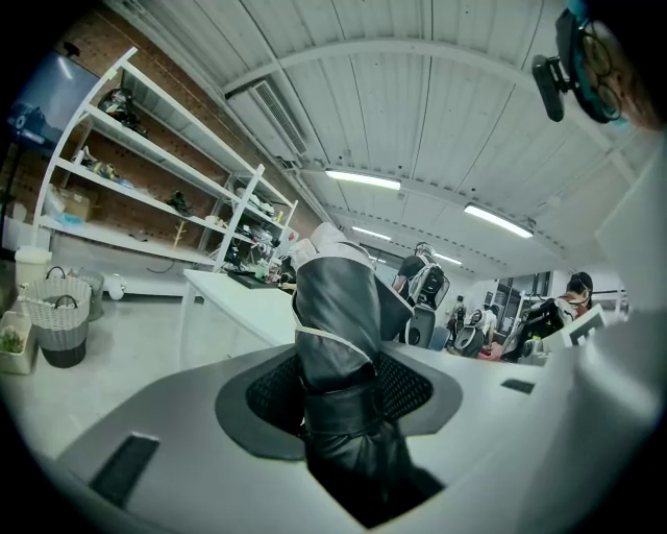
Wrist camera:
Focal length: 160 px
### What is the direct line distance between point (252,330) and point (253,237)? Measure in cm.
About 196.0 centimetres.

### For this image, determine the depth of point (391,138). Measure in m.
1.643 metres or so.

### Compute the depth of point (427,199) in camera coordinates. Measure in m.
Estimated at 2.559 metres.

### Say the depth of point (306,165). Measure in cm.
Roughly 282.7 centimetres from the viewpoint.

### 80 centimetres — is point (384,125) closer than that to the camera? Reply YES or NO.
NO

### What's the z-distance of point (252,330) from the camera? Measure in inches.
The camera is 20.0 inches from point (252,330).

